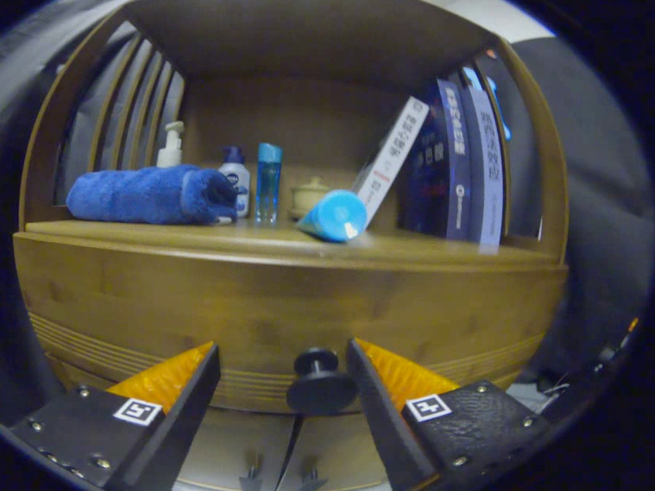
spatial distance the white pump bottle at (x=171, y=145) to the countertop at (x=406, y=250) (cm): 39.3
far object the countertop at (x=406, y=250) vs the small lidded jar at (x=310, y=195): small lidded jar
the rolled dark blue towel at (x=146, y=195) z-depth (cm): 17.3
camera-to-white pump bottle at (x=171, y=145) distance (cm): 33.3
the spot at (x=186, y=376) vs the light blue tube at (x=333, y=216) farther: light blue tube at (x=333, y=216)
viewer distance to the spot at (x=158, y=202) (cm): 17.7
the spot at (x=276, y=82) or the spot at (x=195, y=167) farther away: spot at (x=276, y=82)
Distance (the small lidded jar at (x=310, y=195), the light blue tube at (x=333, y=216)) (cm): 23.6
